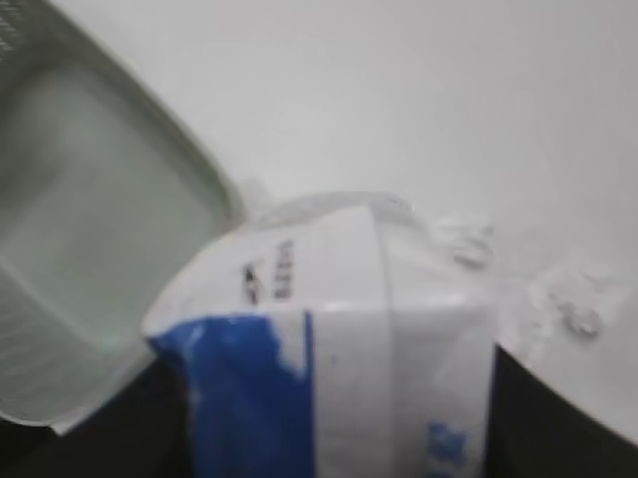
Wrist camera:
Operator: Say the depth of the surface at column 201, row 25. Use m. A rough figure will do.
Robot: It's 0.42 m away.
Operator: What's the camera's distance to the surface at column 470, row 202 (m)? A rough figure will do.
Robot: Approximately 0.40 m.
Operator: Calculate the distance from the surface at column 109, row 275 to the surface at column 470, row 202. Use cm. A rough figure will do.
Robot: Approximately 24 cm.
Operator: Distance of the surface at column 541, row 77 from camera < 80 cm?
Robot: yes
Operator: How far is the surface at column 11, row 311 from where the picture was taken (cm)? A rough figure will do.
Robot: Roughly 36 cm.
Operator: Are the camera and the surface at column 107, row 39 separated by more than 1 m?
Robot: no
